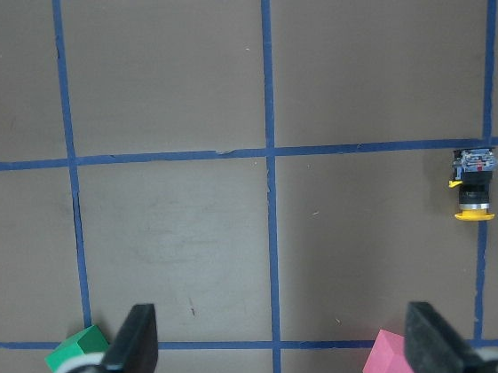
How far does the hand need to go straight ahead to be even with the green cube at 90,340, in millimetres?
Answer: About 312 millimetres.
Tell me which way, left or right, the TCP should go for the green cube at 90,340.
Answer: Left.
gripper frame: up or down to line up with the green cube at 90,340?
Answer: Down.
